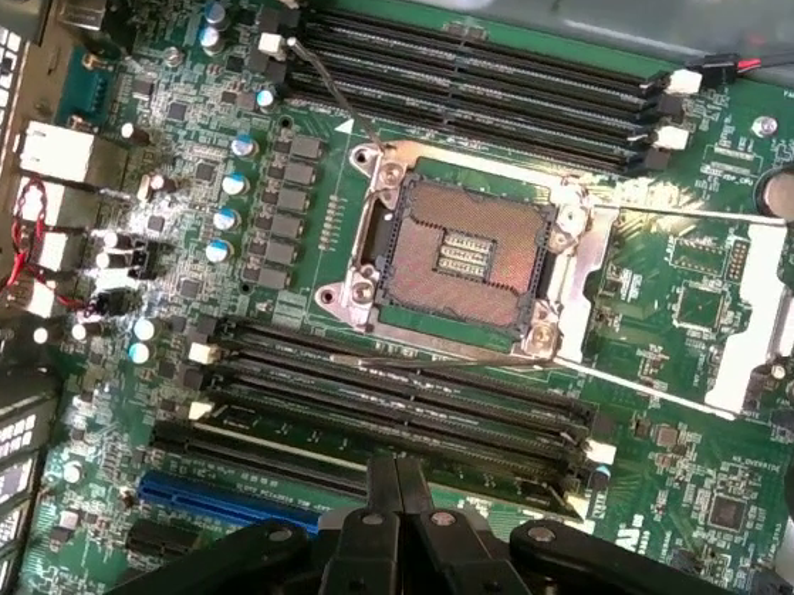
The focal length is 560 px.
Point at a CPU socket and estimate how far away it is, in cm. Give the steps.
Pixel: (448, 250)
Opposite edges: (357, 230), (584, 285)
Span in the image = sqrt((584 - 357)^2 + (285 - 230)^2) = 234 px
Real span ≈ 8.6 cm
Depth = focal length * real span / span in the image = 560 * 8.6 / 234 = 20.6 cm
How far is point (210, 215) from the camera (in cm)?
22.1
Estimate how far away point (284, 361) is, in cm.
21.6
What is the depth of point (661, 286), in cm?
21.4
